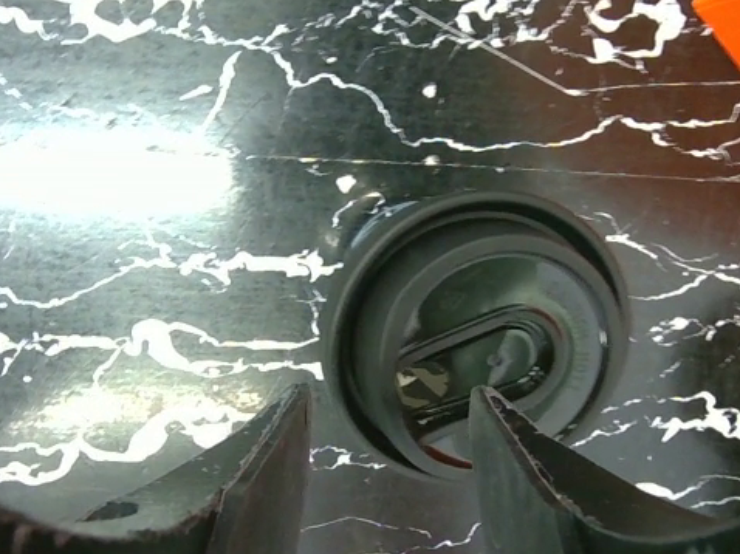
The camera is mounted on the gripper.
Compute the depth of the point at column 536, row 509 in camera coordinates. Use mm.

76

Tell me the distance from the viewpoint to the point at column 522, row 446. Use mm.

99

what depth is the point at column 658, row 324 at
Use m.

0.28

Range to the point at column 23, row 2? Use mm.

219

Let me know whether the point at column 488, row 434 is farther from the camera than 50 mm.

yep

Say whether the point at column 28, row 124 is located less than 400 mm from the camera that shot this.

yep

